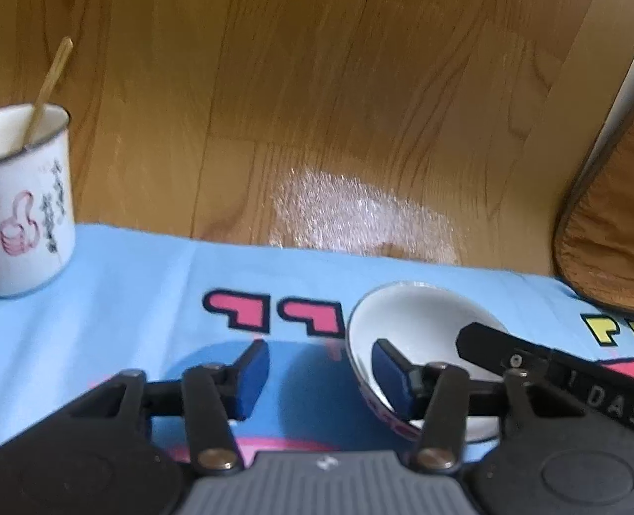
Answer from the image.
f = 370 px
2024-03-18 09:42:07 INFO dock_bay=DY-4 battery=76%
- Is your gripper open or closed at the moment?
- My gripper is open.
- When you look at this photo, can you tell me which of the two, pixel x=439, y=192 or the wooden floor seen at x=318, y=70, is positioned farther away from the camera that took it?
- pixel x=439, y=192
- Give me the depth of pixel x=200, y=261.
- 0.221 m
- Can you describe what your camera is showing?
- A black gripper with blue fingertips is at a white bowl on a blue printed cloth, with a white enamel mug holding a stick to the left, a wooden surface behind and a brown padded item at the right.
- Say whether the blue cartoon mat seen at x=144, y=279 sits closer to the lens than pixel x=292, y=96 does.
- yes
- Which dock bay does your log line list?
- DY-4
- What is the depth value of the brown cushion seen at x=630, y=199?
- 0.310 m
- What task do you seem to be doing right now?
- Picking up or placing a bowl
